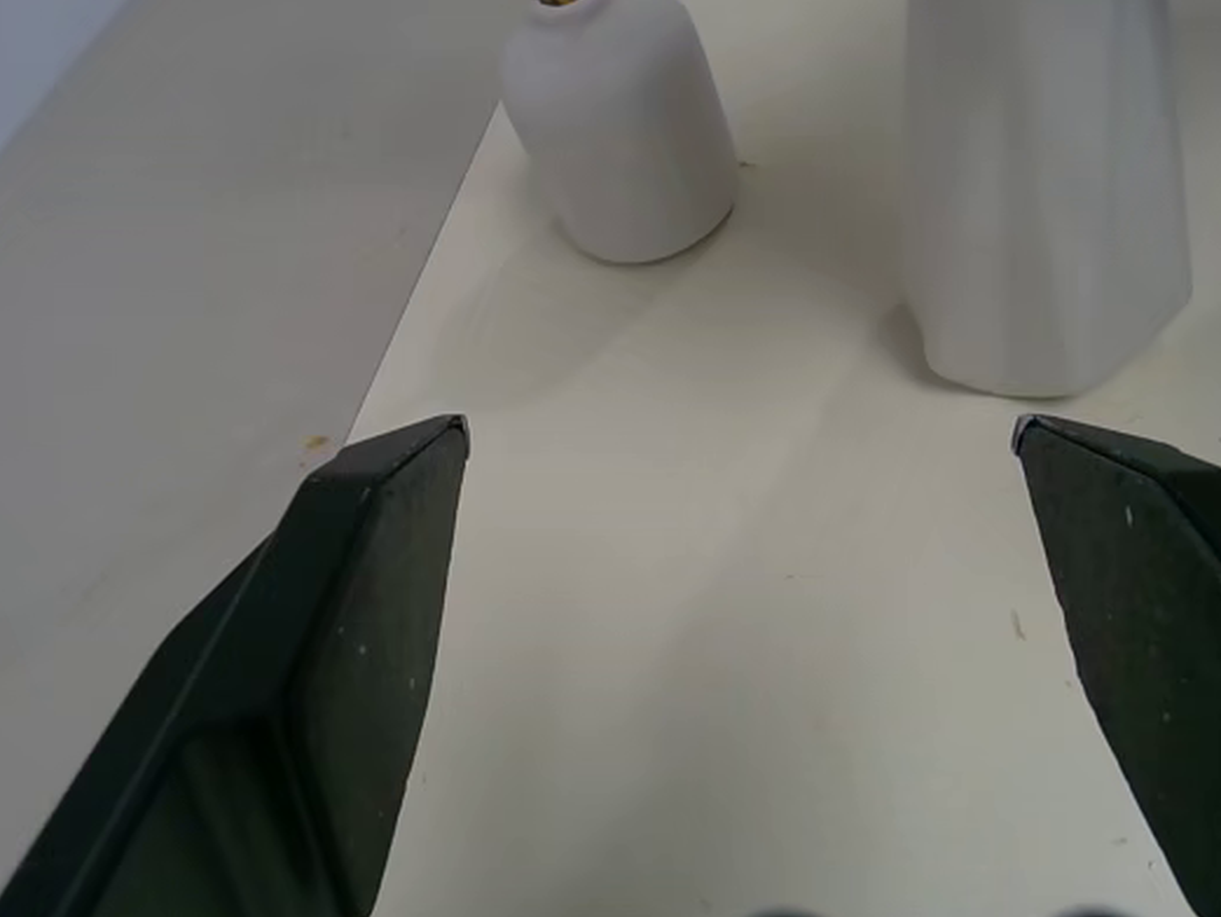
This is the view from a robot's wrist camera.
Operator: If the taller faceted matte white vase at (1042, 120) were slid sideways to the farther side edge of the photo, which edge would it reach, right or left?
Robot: left
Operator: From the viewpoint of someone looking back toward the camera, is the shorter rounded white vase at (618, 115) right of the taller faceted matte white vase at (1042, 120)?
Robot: yes
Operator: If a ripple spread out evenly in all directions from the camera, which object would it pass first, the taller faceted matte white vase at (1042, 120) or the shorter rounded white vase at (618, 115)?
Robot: the taller faceted matte white vase
